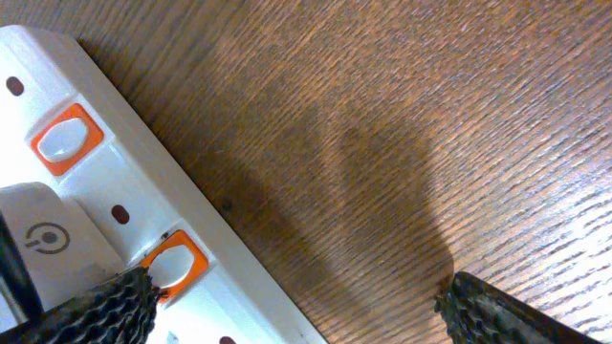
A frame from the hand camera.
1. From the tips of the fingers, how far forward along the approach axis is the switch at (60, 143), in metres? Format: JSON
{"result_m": 0.022}
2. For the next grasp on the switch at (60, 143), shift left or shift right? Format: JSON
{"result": "left"}
